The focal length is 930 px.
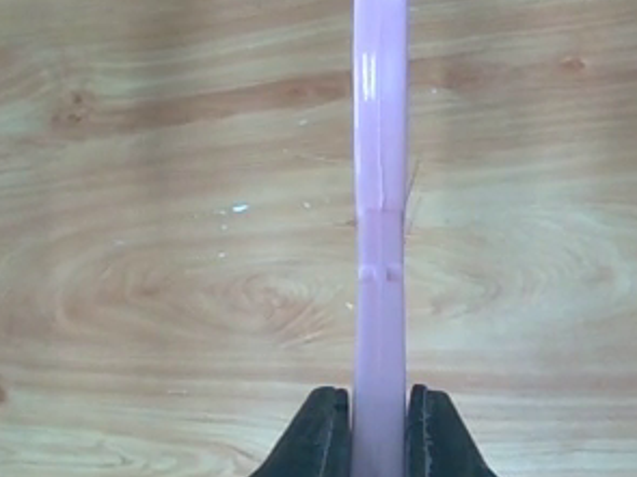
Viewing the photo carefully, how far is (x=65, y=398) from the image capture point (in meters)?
0.522

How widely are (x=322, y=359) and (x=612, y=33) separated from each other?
0.197 meters

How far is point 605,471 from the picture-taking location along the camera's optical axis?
37.6cm

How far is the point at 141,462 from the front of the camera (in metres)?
0.495

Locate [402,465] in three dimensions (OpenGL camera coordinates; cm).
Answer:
(1.0, -2.8, -11.2)

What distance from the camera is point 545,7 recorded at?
401mm

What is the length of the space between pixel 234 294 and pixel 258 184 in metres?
0.057

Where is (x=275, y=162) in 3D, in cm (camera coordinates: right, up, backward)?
(-2.0, 3.7, -46.4)

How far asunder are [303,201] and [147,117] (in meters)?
0.107

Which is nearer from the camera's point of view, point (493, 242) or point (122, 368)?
point (493, 242)

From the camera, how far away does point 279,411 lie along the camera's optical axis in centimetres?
45.5

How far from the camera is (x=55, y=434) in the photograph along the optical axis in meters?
0.526

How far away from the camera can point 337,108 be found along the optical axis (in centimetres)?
44.9

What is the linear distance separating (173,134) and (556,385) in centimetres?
23.7

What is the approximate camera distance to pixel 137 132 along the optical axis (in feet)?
1.665

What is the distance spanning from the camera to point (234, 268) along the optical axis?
0.473 meters

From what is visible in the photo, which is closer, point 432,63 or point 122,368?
point 432,63

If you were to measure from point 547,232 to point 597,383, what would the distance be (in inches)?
2.66

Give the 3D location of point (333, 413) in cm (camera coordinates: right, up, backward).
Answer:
(0.2, -2.4, -12.7)

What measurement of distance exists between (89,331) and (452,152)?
9.01 inches
